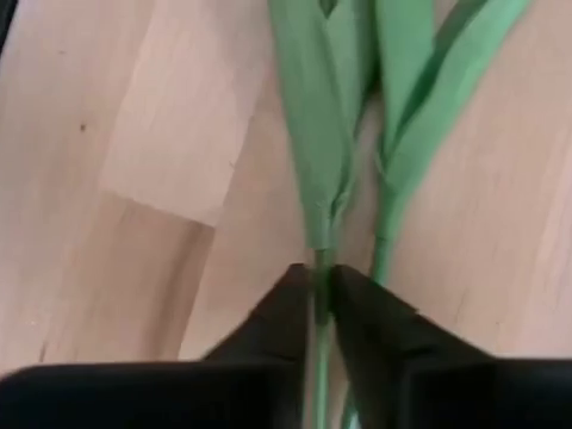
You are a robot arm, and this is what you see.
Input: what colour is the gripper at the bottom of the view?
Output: it's black.
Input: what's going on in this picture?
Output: a dark gripper is reaching in at the stems of some green leafy pieces lying on a wooden surface.
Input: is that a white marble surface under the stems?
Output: no, it's light wood.
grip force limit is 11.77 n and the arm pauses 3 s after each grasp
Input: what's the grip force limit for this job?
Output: the grip force limit is 11.77 n.
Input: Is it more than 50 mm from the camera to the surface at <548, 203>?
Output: Yes.
